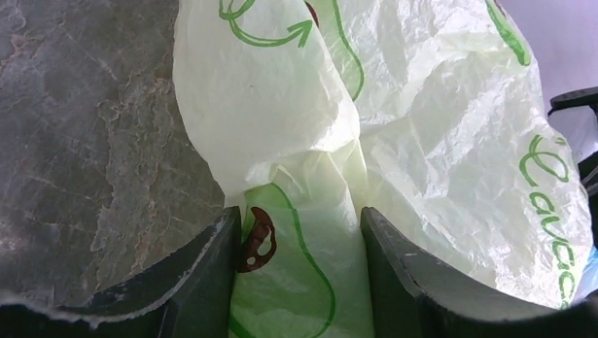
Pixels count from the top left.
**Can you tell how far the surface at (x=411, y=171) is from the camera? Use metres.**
Somewhere near 0.171 m.

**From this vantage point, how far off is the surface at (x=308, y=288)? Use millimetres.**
119 mm from the camera.

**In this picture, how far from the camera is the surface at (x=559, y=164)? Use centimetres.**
Maybe 19.6 cm.

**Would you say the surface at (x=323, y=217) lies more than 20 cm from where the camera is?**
No.

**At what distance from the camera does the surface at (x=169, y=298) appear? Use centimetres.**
It's 7.2 cm away.

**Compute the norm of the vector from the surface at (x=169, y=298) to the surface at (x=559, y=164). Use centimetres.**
Close to 19.3 cm.

